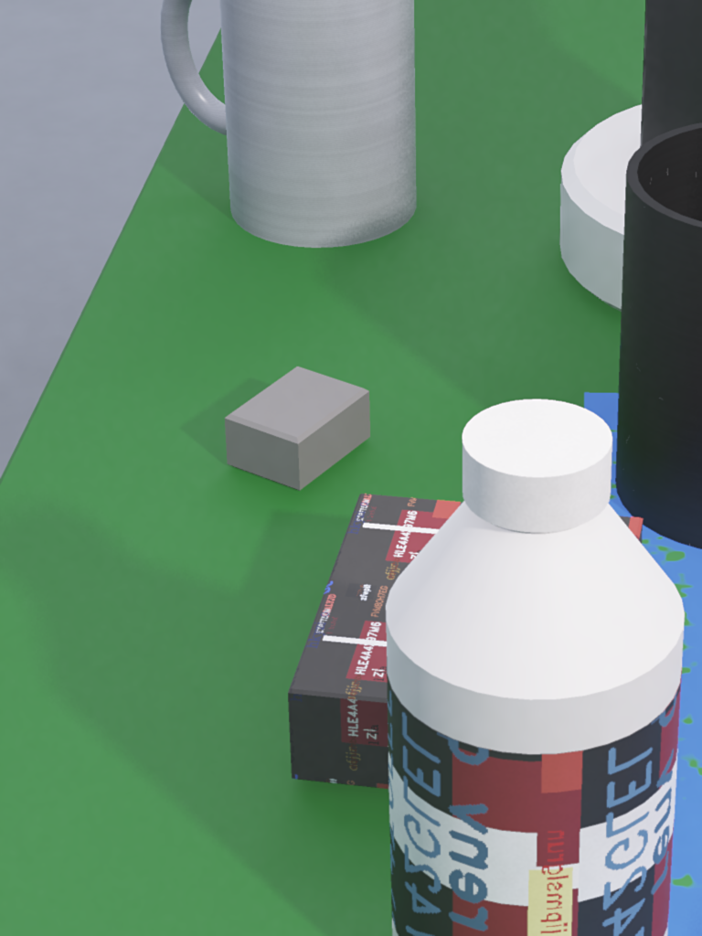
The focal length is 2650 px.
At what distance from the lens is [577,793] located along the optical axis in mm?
542

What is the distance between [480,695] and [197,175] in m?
0.464

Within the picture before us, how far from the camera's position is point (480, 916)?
56.2 centimetres

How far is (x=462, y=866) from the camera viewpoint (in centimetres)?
55.7

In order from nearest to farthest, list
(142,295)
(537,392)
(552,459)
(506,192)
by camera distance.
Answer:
(552,459) → (537,392) → (142,295) → (506,192)

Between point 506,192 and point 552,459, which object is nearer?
point 552,459

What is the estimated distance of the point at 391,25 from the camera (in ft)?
2.891

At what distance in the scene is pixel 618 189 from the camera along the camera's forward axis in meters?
0.866

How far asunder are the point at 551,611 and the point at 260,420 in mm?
262

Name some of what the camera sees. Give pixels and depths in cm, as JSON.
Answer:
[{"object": "block", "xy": [297, 428], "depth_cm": 77.5}]

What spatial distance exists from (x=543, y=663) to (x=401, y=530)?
18.0 cm

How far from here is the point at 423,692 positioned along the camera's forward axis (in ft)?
1.776

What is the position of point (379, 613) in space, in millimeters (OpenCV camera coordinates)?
(7, 37, 673)

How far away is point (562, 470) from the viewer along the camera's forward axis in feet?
1.712

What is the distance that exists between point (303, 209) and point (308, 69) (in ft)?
0.170

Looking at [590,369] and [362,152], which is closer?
[590,369]

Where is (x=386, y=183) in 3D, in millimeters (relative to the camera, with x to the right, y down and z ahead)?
(12, -98, 909)

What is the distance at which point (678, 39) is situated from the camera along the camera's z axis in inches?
32.78
